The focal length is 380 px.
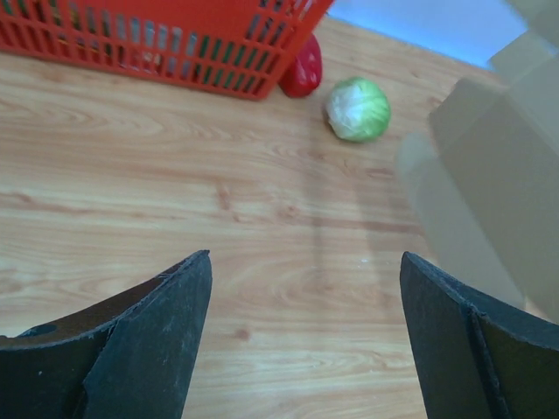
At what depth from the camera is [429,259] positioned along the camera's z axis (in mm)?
561

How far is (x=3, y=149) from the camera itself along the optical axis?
0.43 meters

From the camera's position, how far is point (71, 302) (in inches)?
15.31

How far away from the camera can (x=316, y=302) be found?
47.2 cm

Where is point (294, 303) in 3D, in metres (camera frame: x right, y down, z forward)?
(0.019, 0.116, 0.462)

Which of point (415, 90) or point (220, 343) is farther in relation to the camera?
point (415, 90)

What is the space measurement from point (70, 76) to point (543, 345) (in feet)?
1.85

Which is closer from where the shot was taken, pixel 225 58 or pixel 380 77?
pixel 225 58

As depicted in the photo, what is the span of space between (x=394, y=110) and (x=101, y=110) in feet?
1.57

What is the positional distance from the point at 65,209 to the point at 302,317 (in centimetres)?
29.2

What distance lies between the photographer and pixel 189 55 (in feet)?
1.57

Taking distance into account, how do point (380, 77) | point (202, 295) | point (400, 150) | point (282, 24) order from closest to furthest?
1. point (202, 295)
2. point (282, 24)
3. point (400, 150)
4. point (380, 77)

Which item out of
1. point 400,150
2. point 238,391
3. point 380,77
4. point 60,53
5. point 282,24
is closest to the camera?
point 238,391

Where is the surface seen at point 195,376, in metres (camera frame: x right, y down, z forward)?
(-0.086, 0.173, 0.394)

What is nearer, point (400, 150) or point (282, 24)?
point (282, 24)

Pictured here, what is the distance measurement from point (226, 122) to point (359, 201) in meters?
0.23

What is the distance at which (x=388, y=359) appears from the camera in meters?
0.47

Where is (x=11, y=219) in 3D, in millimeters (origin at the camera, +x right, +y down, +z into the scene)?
(-272, 11, 404)

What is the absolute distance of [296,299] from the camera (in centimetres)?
46.5

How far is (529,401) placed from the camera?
0.06 metres

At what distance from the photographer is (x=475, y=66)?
84.7cm

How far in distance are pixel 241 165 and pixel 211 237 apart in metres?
0.11

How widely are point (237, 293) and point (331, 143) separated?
284 millimetres
